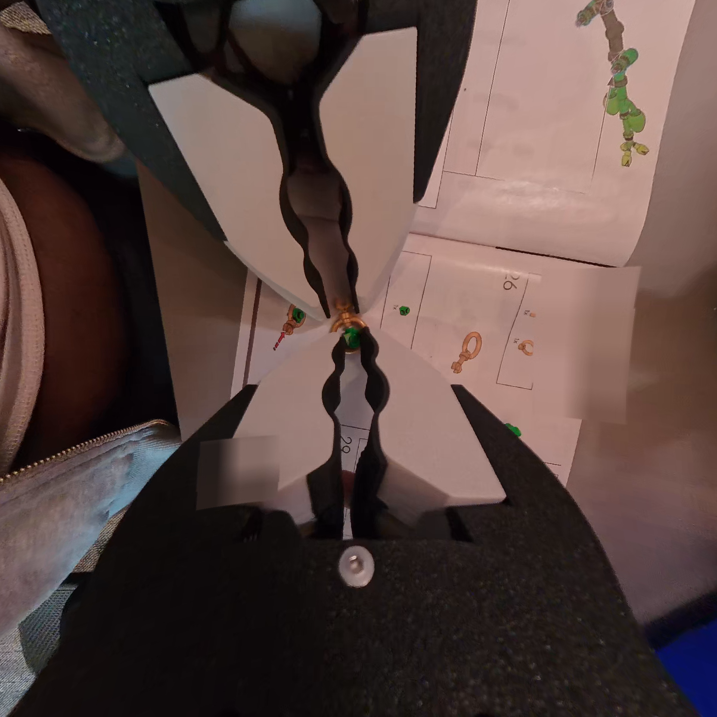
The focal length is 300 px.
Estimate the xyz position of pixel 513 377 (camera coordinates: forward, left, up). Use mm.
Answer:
(149, -77, -10)

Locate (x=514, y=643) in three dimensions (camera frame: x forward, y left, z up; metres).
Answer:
(0.042, -0.022, -0.039)

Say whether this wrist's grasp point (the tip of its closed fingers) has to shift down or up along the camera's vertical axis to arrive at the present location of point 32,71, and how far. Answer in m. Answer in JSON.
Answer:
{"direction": "up", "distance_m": 0.128}

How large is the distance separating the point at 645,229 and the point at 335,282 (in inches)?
5.75

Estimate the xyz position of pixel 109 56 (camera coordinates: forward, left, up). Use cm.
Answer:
(6.8, 5.6, 6.8)

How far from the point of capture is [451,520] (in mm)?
61

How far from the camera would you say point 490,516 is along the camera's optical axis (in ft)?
0.198

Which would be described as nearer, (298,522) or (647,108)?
(298,522)

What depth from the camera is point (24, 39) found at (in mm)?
140

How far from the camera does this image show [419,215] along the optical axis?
0.142m

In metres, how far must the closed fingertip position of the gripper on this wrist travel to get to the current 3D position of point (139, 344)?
0.160

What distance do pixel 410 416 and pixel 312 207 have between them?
11.2 cm

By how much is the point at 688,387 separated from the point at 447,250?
135 mm

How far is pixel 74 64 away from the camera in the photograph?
6.8 centimetres

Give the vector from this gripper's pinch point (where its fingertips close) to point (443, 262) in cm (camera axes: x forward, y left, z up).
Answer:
(0.1, -4.2, 3.5)

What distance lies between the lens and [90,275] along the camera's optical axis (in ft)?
0.577

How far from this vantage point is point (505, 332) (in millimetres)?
147

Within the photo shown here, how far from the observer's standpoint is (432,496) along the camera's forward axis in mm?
64

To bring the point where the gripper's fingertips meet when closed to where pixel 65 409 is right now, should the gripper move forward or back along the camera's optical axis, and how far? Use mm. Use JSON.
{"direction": "forward", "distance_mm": 29}

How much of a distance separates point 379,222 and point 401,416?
0.220 feet

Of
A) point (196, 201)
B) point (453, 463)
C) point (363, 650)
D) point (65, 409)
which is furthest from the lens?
point (65, 409)

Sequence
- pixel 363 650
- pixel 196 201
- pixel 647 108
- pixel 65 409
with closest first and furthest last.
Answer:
pixel 363 650
pixel 196 201
pixel 647 108
pixel 65 409

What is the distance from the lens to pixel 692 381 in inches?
5.77

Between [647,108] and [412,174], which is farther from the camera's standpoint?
[647,108]

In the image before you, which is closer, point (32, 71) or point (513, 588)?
point (513, 588)

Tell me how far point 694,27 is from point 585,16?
1.84 inches

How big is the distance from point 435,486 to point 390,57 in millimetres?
103
